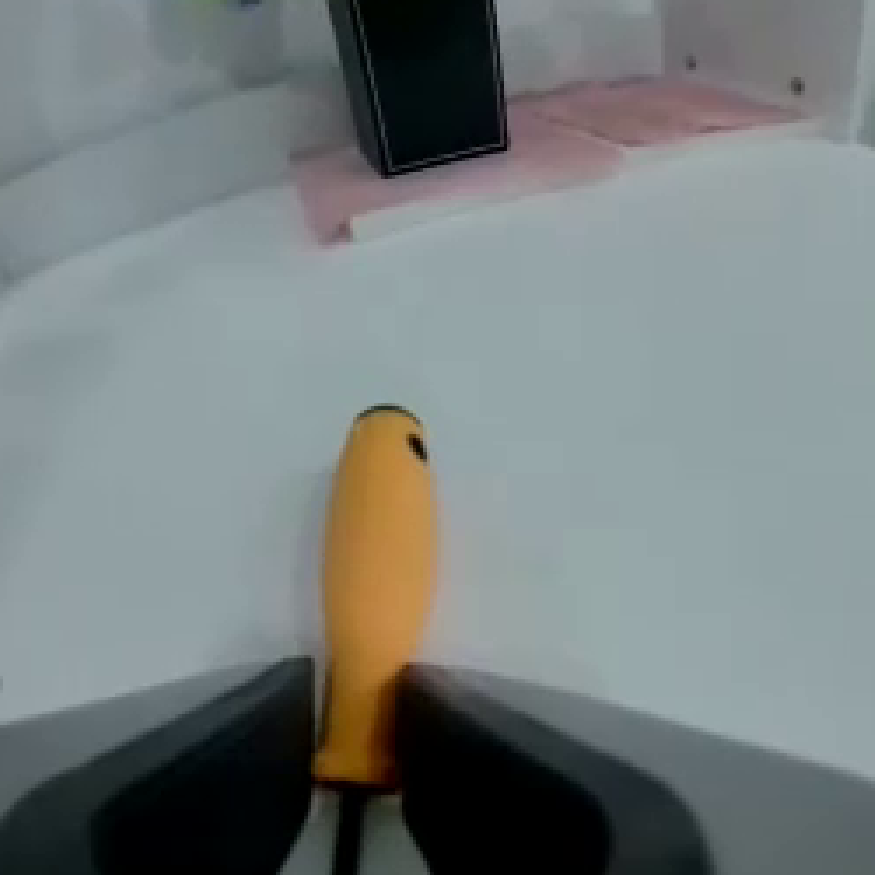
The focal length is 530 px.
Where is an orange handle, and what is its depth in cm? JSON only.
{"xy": [383, 488], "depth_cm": 13.2}
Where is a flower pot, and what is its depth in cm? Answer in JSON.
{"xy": [421, 64], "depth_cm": 28.3}
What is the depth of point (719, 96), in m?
0.382
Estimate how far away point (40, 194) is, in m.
0.398
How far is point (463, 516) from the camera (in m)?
0.146
